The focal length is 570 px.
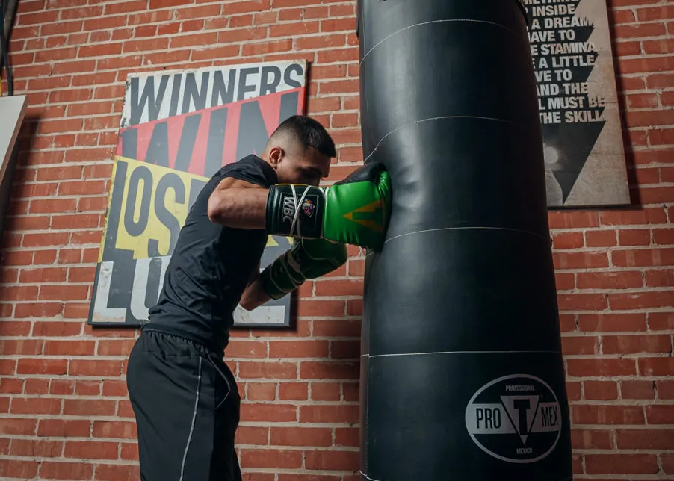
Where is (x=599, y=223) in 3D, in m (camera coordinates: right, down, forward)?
(1.05, -0.07, 2.19)

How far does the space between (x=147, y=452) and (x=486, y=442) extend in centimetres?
95

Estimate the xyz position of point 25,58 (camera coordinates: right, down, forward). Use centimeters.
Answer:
(-162, -96, 307)

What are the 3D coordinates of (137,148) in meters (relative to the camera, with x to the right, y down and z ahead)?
(-0.93, -0.44, 2.73)

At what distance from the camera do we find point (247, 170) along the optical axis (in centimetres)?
164

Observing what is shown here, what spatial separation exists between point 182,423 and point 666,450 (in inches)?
65.1

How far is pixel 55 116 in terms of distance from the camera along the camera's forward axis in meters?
2.94

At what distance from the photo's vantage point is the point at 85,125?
9.44ft

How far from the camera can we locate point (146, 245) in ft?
8.47

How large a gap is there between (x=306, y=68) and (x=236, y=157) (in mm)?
522

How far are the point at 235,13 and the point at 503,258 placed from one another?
2.15m

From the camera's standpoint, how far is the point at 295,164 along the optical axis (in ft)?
5.83

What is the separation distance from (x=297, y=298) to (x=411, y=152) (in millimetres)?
1223

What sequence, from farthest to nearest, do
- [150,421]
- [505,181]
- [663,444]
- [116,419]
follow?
[116,419], [663,444], [150,421], [505,181]

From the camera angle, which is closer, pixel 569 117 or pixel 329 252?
pixel 329 252

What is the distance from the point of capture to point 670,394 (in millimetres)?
1996

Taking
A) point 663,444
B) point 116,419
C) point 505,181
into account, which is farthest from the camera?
point 116,419

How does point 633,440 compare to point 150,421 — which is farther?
point 633,440

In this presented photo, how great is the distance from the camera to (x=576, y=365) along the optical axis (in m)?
2.08

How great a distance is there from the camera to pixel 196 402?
5.20 ft

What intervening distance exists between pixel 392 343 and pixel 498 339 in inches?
9.0

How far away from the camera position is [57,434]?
8.23 ft
